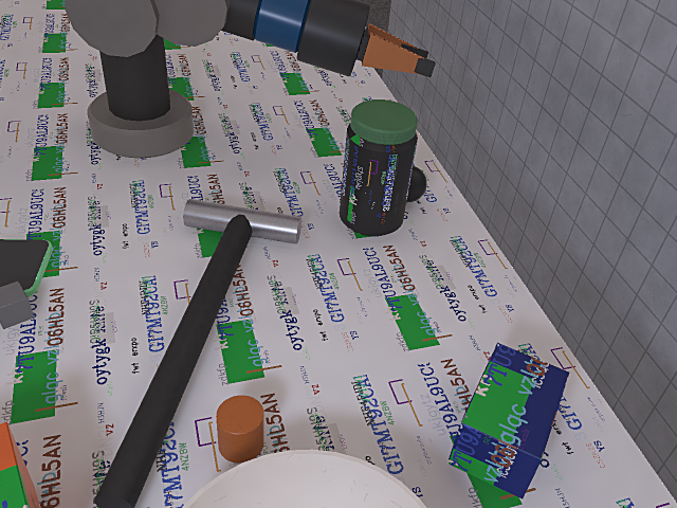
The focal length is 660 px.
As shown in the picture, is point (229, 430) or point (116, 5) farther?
point (116, 5)

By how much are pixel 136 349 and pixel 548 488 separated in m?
0.333

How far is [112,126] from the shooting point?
0.725 meters

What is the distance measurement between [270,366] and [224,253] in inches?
4.69

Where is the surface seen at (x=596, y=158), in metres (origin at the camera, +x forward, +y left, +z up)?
(0.929, -0.369, 0.137)

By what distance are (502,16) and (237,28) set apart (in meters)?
0.619

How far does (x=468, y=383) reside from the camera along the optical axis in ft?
1.759

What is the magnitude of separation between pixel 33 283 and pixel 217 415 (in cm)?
22.9

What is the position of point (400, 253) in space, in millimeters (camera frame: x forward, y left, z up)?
(655, -62, 0)

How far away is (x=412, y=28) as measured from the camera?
1.503 metres

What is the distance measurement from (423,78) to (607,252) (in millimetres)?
699

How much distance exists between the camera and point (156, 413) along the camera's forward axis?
46.7 cm

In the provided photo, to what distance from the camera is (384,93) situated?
0.911 metres

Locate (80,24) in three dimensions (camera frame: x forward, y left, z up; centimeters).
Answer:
(65.6, 24.8, 22.1)

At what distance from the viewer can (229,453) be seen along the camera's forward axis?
0.463 m

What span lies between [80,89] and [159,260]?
349 mm

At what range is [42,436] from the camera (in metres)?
0.476

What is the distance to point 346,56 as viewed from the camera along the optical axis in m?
0.669

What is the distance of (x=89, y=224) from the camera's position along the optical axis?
65.3 centimetres
